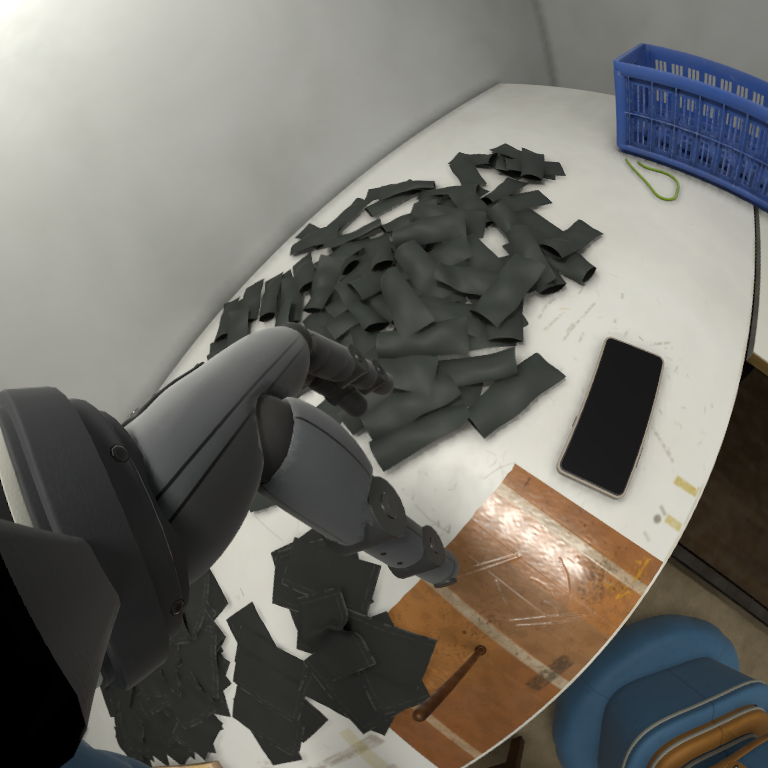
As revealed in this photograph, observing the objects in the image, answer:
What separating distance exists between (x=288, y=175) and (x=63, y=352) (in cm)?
57.9

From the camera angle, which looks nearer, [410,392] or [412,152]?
[410,392]

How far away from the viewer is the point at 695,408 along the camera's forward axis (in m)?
0.250

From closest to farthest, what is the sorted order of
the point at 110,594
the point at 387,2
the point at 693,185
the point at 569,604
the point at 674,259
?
the point at 110,594 < the point at 569,604 < the point at 674,259 < the point at 693,185 < the point at 387,2

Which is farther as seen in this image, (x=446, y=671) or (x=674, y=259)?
(x=674, y=259)

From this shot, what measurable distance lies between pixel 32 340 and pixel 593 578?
0.883 m

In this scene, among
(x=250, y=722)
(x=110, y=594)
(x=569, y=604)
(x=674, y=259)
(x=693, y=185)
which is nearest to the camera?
(x=110, y=594)

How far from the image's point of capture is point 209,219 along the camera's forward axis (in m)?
0.542

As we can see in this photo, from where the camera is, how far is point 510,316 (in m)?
0.373

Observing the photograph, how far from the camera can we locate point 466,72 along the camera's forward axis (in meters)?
0.706

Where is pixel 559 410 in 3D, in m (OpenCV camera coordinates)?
(0.180, 0.027, 0.316)

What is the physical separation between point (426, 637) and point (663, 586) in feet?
3.077

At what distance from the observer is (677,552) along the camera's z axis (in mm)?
560

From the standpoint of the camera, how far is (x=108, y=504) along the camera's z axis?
36mm

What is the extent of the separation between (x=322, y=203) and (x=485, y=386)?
590 millimetres

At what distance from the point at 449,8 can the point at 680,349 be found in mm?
1076

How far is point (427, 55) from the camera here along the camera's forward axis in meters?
0.604

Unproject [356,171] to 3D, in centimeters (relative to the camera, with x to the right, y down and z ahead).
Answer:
(-6.6, -50.9, 70.2)

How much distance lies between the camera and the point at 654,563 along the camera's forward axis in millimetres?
210

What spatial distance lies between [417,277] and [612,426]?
0.998 ft

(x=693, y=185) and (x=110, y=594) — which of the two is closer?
(x=110, y=594)

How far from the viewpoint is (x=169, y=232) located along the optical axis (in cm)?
50.0

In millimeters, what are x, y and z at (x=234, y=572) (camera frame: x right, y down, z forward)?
(-195, 246, 366)
